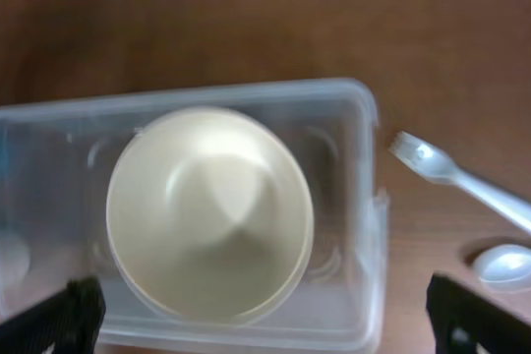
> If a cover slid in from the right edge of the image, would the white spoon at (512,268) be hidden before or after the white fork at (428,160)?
before
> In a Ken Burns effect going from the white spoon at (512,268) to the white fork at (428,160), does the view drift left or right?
left
